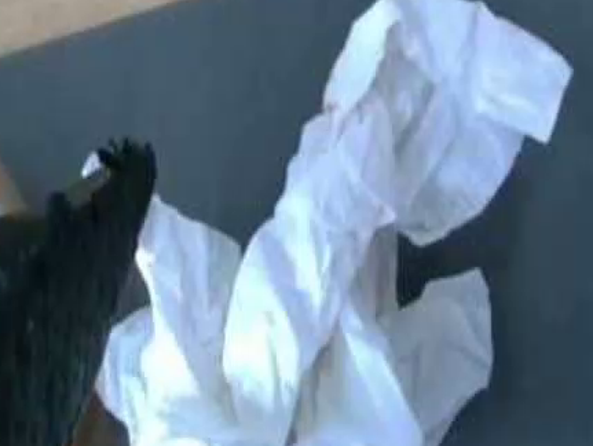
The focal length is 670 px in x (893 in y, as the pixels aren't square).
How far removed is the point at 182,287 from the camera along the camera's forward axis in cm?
13.1

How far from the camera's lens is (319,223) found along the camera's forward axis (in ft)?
0.40

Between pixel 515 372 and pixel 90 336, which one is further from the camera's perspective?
pixel 515 372

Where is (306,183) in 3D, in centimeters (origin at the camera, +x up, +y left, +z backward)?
(0.5, -0.2, -12.1)

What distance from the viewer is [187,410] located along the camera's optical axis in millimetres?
128

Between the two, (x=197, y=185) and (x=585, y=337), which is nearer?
(x=585, y=337)

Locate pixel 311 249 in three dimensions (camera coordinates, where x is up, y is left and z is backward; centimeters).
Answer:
(-0.3, -0.3, -12.1)

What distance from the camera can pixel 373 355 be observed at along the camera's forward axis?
120mm

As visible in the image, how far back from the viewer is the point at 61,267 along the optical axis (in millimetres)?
100

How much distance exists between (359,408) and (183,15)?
112 millimetres

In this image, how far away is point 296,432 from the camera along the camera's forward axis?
126 mm

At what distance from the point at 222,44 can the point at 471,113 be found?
0.286ft

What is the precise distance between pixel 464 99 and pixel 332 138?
25 mm

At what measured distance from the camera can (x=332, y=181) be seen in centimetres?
12.1

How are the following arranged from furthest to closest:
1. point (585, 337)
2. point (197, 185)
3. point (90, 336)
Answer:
point (197, 185) > point (585, 337) > point (90, 336)

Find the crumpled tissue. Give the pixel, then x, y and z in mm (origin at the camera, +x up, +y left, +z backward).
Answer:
(362,321), at (-13, -12, -122)

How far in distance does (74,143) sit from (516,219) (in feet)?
0.40

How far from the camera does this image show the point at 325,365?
0.413ft
